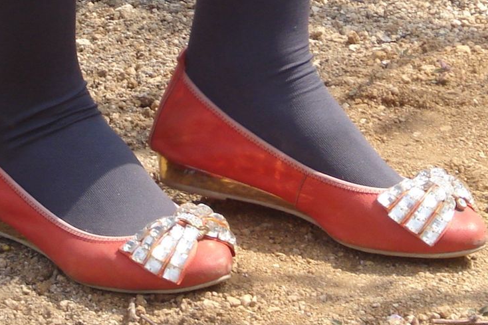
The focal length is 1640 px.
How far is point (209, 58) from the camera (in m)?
1.079
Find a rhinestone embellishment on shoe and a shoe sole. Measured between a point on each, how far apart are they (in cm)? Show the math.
Rhinestone embellishment on shoe: at (177, 239), depth ~ 99.6 cm
Shoe sole: at (262, 198), depth ~ 108.0 cm
Gap in the image plane ~ 5.3 cm
Depth gap = 108.0 - 99.6 = 8.4 cm
Straight-line distance = sqrt(gap in the image plane**2 + depth gap**2) = sqrt(5.3**2 + 8.4**2) = 9.9 cm
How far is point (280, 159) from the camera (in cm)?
106.6
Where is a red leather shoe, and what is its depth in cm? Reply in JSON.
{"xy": [306, 189], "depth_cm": 106.1}
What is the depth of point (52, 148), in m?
1.033
